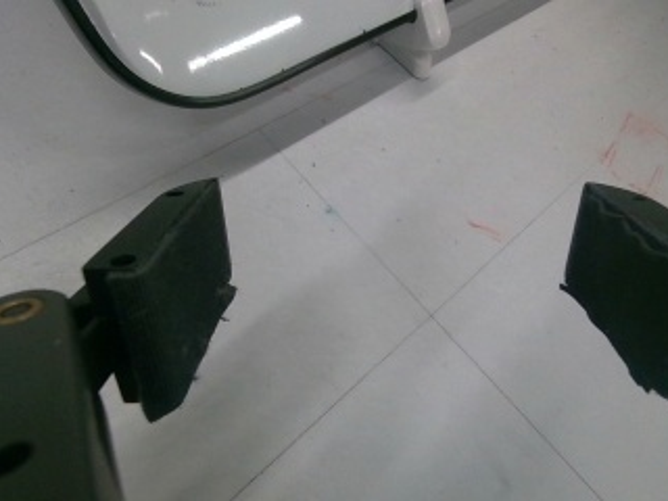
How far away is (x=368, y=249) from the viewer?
0.156 meters

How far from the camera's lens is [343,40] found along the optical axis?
159mm

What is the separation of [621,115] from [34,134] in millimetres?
244

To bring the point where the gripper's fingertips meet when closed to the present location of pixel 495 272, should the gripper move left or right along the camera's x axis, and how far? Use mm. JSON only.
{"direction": "right", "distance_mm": 44}

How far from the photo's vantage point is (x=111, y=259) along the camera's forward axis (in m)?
0.075

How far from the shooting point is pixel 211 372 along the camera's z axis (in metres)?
0.131

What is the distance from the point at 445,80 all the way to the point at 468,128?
2.8 cm

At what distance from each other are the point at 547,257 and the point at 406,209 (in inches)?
2.23

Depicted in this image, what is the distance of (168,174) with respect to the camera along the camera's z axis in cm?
15.9

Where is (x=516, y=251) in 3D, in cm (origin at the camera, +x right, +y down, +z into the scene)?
(6.8, 0.0, 16.4)

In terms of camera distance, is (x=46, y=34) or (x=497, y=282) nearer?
(x=497, y=282)

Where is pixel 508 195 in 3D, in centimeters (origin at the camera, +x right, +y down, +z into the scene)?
(6.9, -2.2, 17.5)

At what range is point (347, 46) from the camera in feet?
0.528

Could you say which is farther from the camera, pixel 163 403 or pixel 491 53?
pixel 491 53

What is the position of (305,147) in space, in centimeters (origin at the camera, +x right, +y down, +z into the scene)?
(-1.0, -3.9, 17.2)

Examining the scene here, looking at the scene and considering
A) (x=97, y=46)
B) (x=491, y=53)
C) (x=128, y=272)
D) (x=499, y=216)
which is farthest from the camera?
(x=491, y=53)

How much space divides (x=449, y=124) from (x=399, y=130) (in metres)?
0.023

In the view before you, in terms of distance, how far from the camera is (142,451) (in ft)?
0.393

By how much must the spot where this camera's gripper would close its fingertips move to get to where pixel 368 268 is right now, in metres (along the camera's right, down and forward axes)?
(-0.002, 0.011, 0.046)

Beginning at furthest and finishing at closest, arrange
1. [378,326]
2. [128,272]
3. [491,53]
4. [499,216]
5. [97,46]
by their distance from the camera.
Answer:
[491,53] → [499,216] → [378,326] → [97,46] → [128,272]

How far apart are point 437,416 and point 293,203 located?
0.276ft

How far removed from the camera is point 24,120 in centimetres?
16.1

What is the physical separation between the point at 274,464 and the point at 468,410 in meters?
0.059

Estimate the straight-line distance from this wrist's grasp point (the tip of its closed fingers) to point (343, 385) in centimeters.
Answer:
5.3

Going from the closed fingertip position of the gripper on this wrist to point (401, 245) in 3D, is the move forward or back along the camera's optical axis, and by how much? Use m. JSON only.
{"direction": "forward", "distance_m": 0.051}

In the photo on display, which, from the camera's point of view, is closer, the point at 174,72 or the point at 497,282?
the point at 174,72

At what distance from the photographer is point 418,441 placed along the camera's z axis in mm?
129
